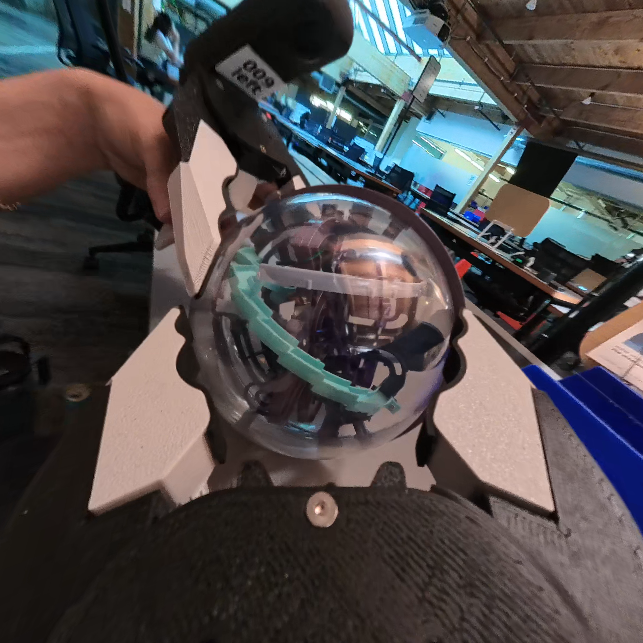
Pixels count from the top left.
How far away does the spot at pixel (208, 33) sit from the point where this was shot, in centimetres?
Maybe 16.5 centimetres.
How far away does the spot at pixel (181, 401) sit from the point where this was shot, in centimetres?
Maybe 7.5 centimetres.
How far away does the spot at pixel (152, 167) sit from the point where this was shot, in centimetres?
Maybe 16.3 centimetres.
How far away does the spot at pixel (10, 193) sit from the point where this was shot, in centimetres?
Maybe 18.8 centimetres.
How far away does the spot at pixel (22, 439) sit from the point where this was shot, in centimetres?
Maybe 20.0 centimetres.
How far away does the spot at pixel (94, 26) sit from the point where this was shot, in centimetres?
Maybe 216.5 centimetres.
